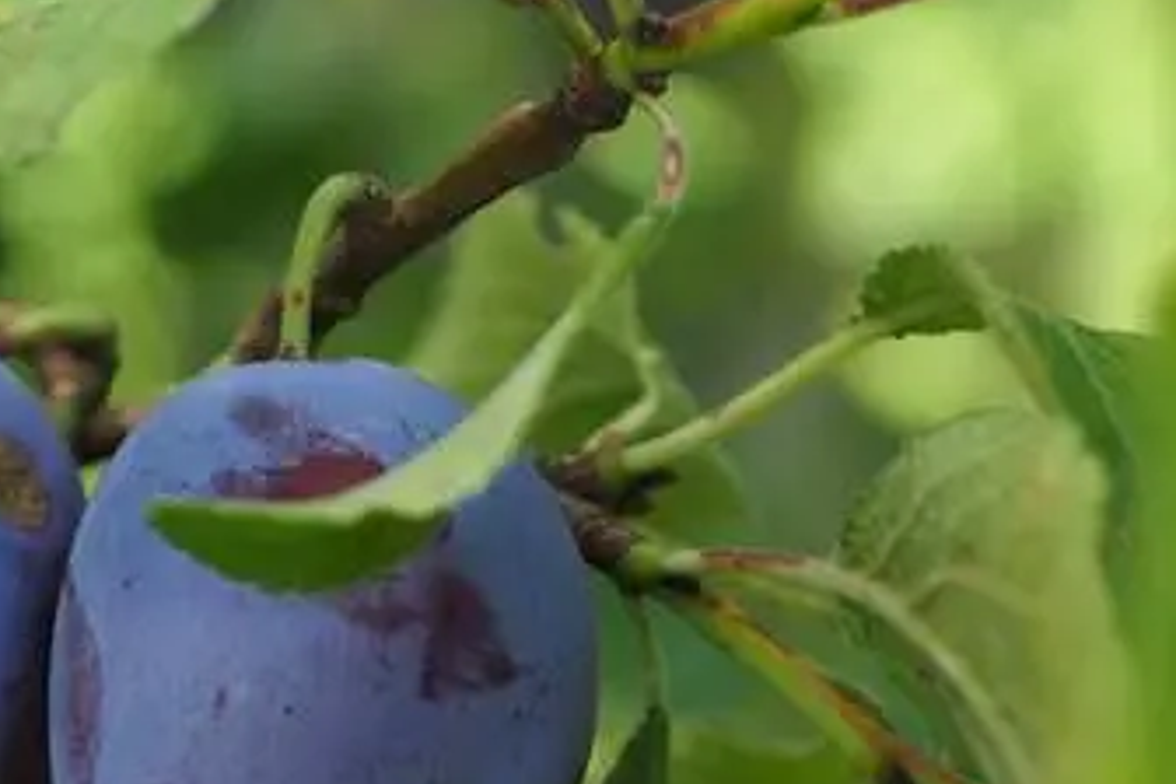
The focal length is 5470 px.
How far does the camera sit from the brown branch at <446, 201> in millimetres? Tell me briefly. It's about 390 mm away.
How far does the camera sit from the blue plum at <309, 712> in millimetres? Tell me briefly. It's about 371 mm away.
How far does the camera sit from the green leaf at <414, 484> in millimetres? Tell me briefly. It's about 337 mm away.
How far does the camera sit from the green stem at <834, 708> in millimetres? Tell me briefly. It's about 390 mm away.
